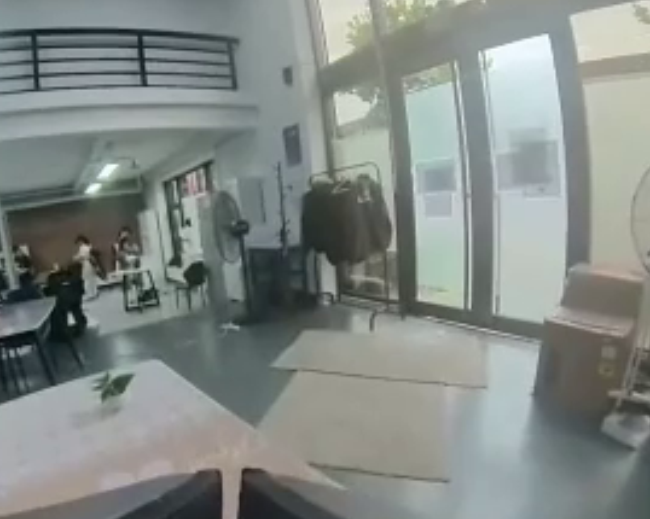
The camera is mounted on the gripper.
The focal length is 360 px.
What's the distance to the spot at (269, 375) from the camera position?
Answer: 261 centimetres
What's the distance to the spot at (204, 223) from the camera position?
Answer: 482 centimetres
What's the distance to the spot at (474, 136) from the camera position?
Answer: 309 centimetres
What's the distance to the spot at (204, 155) from the camera position?
Answer: 514 centimetres
What's the distance to the spot at (138, 249) from the camera position?
Answer: 502 centimetres
What's the distance to the spot at (177, 54) from the camera position?
Answer: 399 centimetres
Please determine how far apart the spot at (204, 223) and the spot at (269, 300) are.
Answer: 148 centimetres
